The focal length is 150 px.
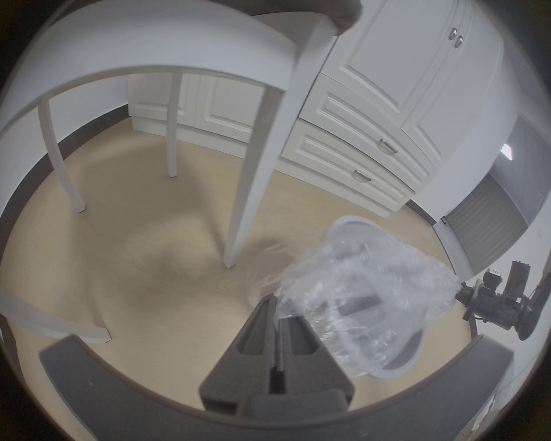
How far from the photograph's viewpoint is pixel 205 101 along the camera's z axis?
448 millimetres

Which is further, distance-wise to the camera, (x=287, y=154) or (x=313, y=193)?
(x=313, y=193)

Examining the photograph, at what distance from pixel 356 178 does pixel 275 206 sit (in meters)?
0.446

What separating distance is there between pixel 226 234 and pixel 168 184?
0.269 meters

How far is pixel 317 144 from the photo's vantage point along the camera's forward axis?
565mm

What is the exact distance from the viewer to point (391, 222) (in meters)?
0.874

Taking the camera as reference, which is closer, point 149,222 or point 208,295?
point 208,295

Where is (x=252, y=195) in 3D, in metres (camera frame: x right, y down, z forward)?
(-0.027, -0.031, 0.172)

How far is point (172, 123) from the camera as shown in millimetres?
309

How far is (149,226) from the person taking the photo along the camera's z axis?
0.314m

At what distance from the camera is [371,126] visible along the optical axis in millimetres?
459

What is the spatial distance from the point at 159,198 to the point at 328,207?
654mm

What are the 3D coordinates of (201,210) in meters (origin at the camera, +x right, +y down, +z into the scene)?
(-0.214, -0.030, 0.405)

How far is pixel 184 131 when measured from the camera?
54.2cm

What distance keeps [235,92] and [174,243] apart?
21.39 inches

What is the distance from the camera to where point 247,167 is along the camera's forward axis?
15.1cm

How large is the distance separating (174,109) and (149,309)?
0.472 metres

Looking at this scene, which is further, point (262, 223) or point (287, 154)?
point (287, 154)

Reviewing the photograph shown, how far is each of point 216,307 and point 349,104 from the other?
735 mm

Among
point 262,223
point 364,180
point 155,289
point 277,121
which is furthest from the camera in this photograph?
point 364,180

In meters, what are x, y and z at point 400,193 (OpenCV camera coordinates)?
(0.709, -0.157, 0.675)

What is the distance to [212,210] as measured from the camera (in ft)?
1.378

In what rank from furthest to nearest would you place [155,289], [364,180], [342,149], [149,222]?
[364,180], [342,149], [149,222], [155,289]
